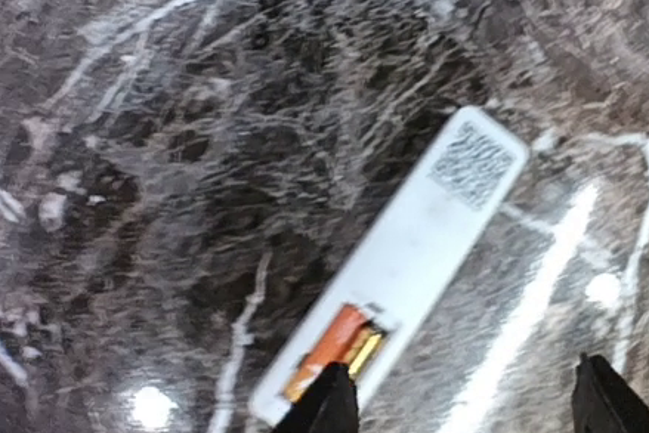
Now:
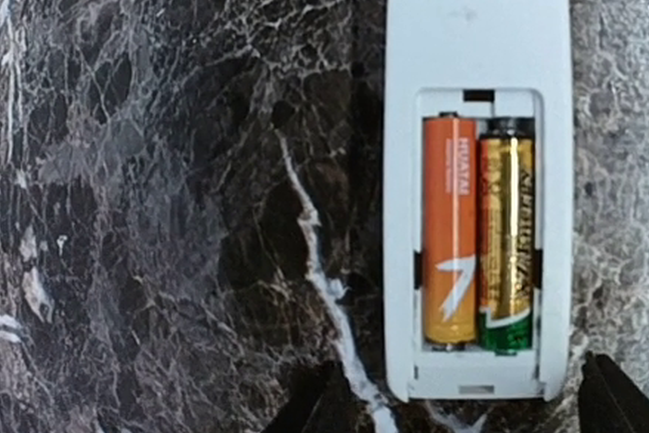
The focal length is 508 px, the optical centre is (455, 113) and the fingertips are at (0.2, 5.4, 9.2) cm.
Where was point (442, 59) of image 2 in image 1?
[369, 285]
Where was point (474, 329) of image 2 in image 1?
[300, 400]
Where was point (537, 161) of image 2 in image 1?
[382, 350]
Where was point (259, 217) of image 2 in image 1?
[229, 280]
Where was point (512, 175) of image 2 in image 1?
[366, 348]
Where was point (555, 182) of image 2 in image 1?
[382, 363]
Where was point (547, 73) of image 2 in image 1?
[410, 315]
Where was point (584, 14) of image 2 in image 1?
[448, 294]
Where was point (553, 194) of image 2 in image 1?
[378, 367]
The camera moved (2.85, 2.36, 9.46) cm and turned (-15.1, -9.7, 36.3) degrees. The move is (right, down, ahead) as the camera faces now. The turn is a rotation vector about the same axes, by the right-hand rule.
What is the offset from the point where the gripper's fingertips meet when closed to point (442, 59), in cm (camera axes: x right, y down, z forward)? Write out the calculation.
In image 1: (369, 285)
Lens distortion: too large to triangulate
Depth ≈ 9.4 cm
Right of the camera = (x − centre x) × depth ÷ focal length = (442 − 455) × 9.4 ÷ 508 = -0.2 cm
Down from the camera = (y − centre y) × depth ÷ focal length = (59 − 113) × 9.4 ÷ 508 = -1.0 cm
From the fingertips = (right, down, depth) − fingertips = (-0.2, -1.0, 9.4) − (0.2, 5.4, 9.2) = (-0.4, -6.4, 0.2) cm
Would the fingertips close on that exact spot? no
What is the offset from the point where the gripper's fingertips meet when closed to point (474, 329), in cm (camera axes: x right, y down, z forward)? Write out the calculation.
In image 1: (300, 400)
Lens distortion: too large to triangulate
Depth ≈ 9.0 cm
Right of the camera ≈ 0.4 cm
Down from the camera ≈ 4.1 cm
From the fingertips = (right, down, depth) − fingertips = (0.4, 4.1, 9.0) − (0.2, 5.4, 9.2) = (0.2, -1.3, -0.2) cm
Would the fingertips close on that exact spot? maybe
